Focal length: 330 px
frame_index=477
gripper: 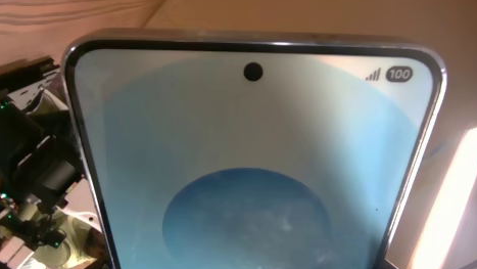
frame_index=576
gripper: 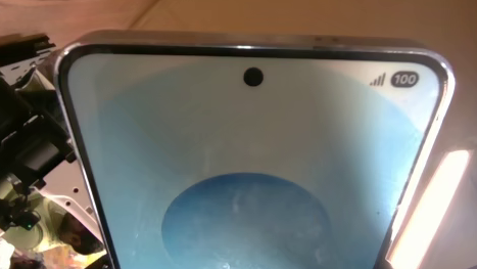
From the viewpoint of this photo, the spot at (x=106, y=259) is 8.3 cm away.
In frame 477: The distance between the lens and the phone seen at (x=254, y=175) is 7.6 cm.
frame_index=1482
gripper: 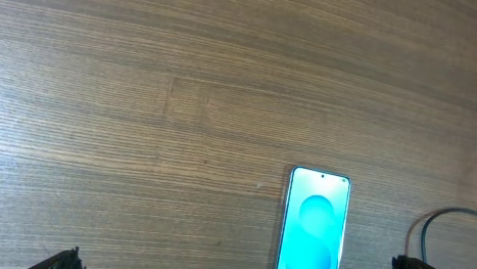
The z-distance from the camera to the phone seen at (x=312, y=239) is 33.5 cm.
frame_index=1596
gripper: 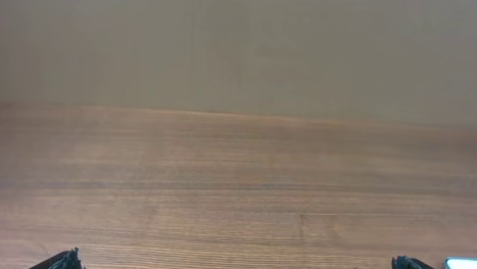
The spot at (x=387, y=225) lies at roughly 37.0 cm from the camera.
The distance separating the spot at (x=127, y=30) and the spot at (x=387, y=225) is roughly 49.7 cm.
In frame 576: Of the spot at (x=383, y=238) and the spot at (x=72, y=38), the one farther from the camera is the spot at (x=72, y=38).
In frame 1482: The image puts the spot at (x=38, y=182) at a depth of 28.4 cm.
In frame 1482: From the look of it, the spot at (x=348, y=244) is 35.5 cm from the camera.
